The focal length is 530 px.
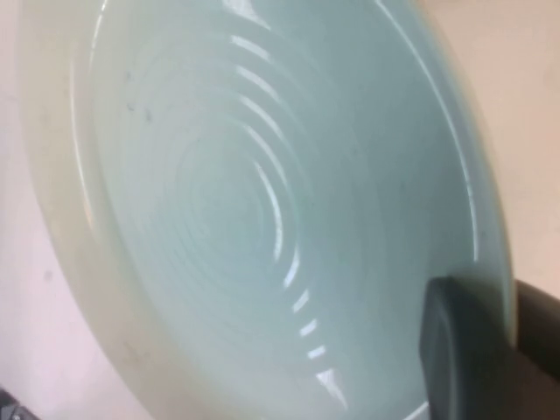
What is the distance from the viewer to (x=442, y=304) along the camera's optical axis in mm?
109

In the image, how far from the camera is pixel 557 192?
0.214 m

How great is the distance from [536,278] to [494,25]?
0.110m

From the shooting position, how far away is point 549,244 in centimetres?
21.6

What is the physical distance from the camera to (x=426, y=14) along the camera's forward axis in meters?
0.238

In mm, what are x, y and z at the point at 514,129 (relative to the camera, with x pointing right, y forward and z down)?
(102, 225, -36)

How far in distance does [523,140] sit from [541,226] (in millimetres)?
36

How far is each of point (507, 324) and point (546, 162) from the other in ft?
0.489

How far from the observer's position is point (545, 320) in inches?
3.66

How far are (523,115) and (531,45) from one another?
29 millimetres

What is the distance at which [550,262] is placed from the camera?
215 mm

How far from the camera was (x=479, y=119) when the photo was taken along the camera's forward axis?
0.755 ft

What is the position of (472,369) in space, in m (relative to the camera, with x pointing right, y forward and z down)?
(0.029, 0.078, 0.023)

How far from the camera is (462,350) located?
86 millimetres

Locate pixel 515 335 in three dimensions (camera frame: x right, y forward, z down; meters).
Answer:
(0.041, 0.089, 0.020)

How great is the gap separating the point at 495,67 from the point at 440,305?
0.158 metres

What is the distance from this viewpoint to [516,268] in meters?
0.226
